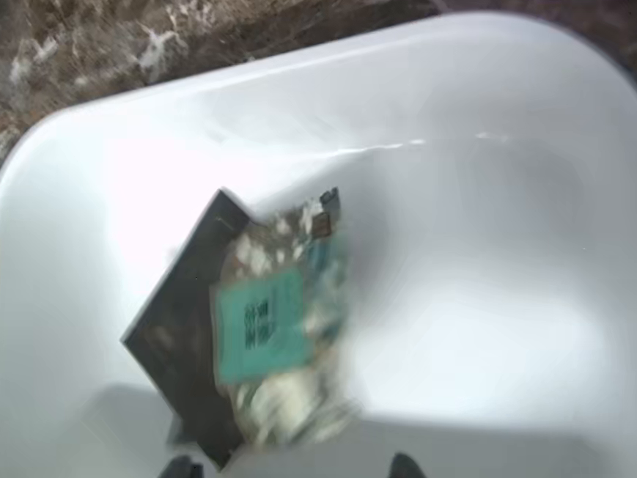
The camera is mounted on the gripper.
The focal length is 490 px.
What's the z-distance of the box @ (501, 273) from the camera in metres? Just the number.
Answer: 0.185
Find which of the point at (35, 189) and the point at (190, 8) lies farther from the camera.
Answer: point at (190, 8)
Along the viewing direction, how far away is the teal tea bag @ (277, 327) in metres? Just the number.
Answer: 0.199
